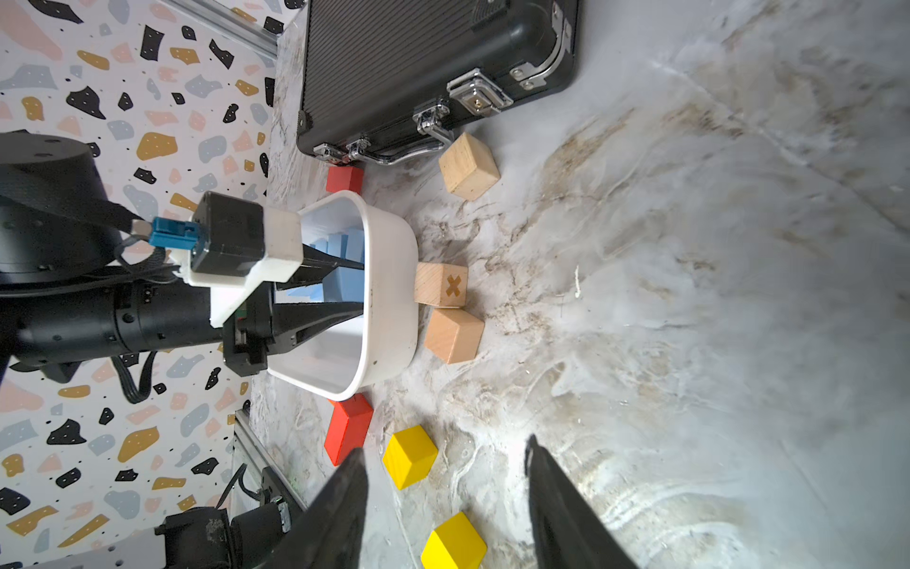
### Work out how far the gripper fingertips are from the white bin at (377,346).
Looks like 0.157 m.

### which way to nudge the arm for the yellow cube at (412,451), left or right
Left, as far as I can tell.

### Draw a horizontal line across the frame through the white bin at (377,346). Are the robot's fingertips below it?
Yes.

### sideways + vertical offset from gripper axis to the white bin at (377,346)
Aligning the claw with the white bin at (377,346) in the gripper frame takes 0.055 m left and 0.062 m down.

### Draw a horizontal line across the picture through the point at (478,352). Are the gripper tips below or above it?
The gripper tips appear below the point at (478,352) in the picture.

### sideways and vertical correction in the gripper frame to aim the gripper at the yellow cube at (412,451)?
It's 0.030 m left and 0.139 m down in the gripper's frame.

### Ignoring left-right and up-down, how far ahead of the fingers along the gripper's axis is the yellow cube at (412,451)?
The yellow cube at (412,451): 0.109 m.

